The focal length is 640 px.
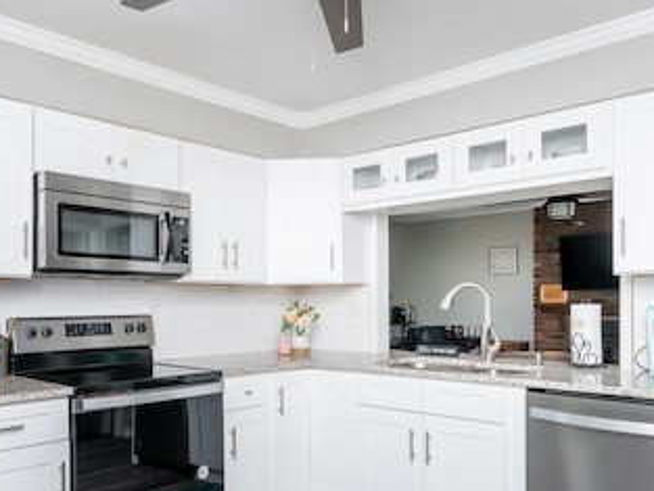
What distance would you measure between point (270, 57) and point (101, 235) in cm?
125

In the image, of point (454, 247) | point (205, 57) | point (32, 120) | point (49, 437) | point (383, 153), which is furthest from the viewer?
point (454, 247)

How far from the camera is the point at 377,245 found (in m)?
4.20

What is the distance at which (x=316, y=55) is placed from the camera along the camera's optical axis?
3335mm

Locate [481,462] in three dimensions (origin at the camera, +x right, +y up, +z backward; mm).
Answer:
(688, -993, -2968)

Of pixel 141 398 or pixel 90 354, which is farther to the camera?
pixel 90 354

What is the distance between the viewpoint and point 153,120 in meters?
3.41

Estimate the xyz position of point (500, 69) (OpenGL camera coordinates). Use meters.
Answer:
(0.85, 0.88, -3.48)

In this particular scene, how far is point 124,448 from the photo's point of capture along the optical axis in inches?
100

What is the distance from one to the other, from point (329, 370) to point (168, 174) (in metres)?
1.38

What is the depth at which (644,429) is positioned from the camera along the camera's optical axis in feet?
8.26

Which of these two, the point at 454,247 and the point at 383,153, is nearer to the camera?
the point at 383,153

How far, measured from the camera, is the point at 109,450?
249 centimetres

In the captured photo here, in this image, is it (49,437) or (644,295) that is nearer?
(49,437)

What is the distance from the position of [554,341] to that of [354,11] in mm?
5361

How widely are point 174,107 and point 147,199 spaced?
67 cm

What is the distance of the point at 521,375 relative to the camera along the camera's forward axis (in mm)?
3129

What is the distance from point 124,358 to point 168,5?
1730 mm

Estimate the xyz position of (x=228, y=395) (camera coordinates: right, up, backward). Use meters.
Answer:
(-0.50, -0.76, -3.14)

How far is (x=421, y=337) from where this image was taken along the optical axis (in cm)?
721

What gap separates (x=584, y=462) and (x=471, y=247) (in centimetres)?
559

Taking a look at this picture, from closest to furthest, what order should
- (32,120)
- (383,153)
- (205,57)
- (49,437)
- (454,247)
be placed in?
1. (49,437)
2. (32,120)
3. (205,57)
4. (383,153)
5. (454,247)

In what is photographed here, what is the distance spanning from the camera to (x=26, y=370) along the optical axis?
2.78m
